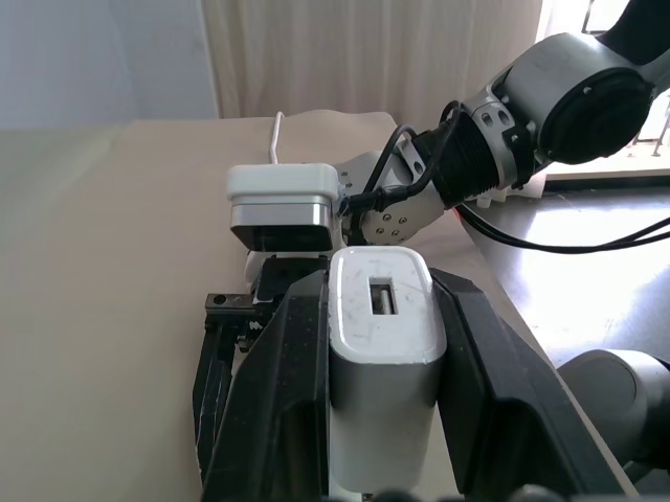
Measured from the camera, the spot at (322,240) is 17.9 cm away.
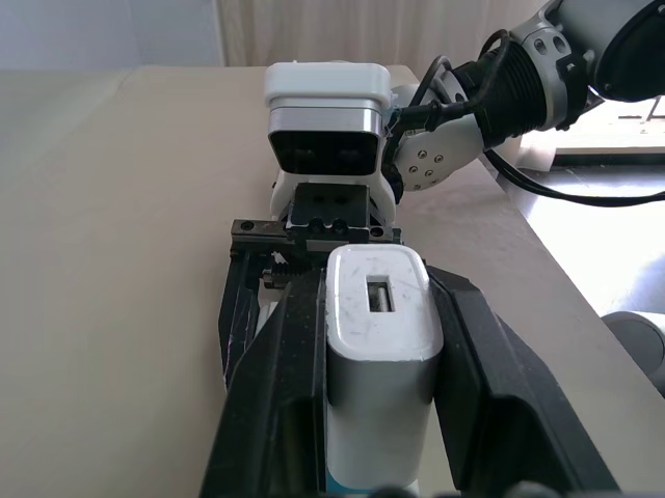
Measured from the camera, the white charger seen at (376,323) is 7.7 cm away.
